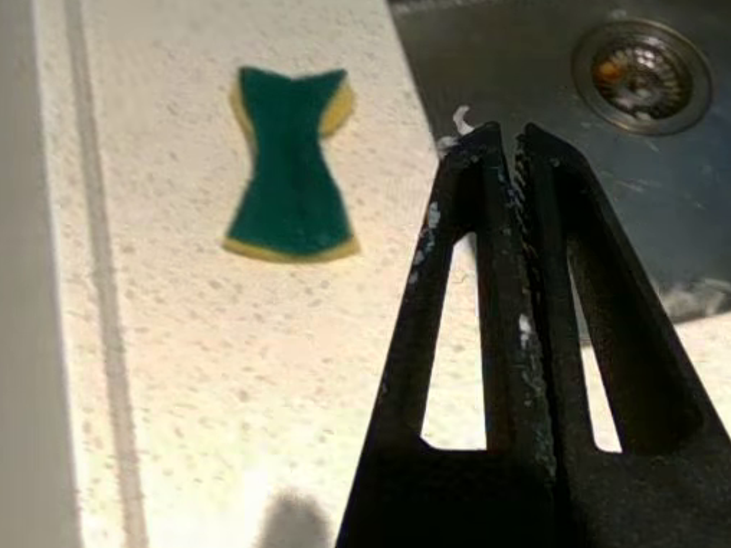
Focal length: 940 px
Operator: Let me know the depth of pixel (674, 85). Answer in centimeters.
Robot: Close to 73.0cm.
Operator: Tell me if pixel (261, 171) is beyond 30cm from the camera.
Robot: Yes.
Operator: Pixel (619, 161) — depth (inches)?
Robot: I'd say 27.6in.
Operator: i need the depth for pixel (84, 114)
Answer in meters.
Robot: Somewhere near 0.413m.
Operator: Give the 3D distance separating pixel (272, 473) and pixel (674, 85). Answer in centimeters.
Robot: My estimate is 51.9cm.
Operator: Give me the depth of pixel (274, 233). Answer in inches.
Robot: It's 15.6in away.
